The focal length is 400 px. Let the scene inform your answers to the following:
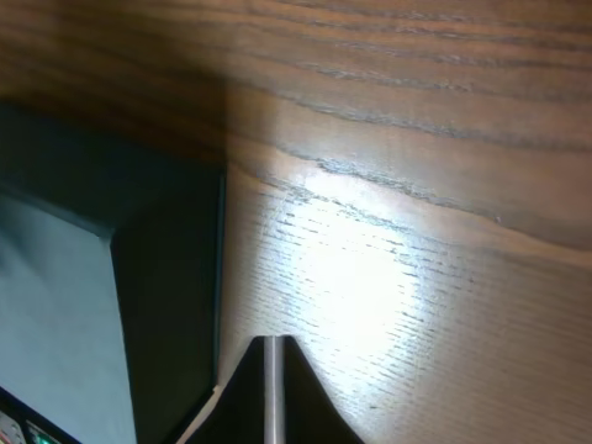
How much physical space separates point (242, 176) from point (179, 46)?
7.3 centimetres

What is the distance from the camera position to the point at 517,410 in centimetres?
20.3

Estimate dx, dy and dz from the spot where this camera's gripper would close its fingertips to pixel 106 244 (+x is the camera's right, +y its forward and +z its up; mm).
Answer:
(-68, 57, 26)

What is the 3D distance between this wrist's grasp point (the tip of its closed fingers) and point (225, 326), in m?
0.18

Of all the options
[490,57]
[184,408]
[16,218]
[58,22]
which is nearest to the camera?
[490,57]

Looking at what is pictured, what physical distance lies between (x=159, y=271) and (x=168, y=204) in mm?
34

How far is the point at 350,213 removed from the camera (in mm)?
197

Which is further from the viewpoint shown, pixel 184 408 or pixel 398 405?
pixel 184 408

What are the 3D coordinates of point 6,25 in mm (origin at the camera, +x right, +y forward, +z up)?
(-183, 240, 125)

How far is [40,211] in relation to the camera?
0.16m

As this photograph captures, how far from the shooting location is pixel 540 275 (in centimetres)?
17.2

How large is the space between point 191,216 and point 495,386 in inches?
6.82

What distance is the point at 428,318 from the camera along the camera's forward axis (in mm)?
203

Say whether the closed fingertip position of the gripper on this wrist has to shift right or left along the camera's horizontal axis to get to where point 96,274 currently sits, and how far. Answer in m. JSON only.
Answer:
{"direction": "left", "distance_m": 0.078}

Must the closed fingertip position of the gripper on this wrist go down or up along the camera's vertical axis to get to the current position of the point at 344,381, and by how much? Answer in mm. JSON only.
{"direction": "down", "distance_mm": 63}

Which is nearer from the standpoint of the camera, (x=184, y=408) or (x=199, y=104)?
(x=199, y=104)

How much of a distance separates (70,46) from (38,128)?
0.05 m

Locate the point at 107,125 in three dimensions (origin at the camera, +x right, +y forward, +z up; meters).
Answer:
(-0.116, 0.239, 0.060)

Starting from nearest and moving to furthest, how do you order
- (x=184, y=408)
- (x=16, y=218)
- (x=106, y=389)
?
1. (x=16, y=218)
2. (x=106, y=389)
3. (x=184, y=408)

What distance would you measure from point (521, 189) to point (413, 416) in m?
0.14

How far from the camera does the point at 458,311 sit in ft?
0.64

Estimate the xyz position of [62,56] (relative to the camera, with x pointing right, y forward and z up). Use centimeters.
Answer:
(-14.1, 23.2, 10.0)

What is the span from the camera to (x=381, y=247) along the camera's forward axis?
19.7 centimetres

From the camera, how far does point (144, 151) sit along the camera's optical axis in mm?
224

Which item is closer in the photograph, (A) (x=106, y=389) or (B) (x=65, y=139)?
(A) (x=106, y=389)

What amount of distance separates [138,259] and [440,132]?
0.450ft

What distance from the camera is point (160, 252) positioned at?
0.18 meters
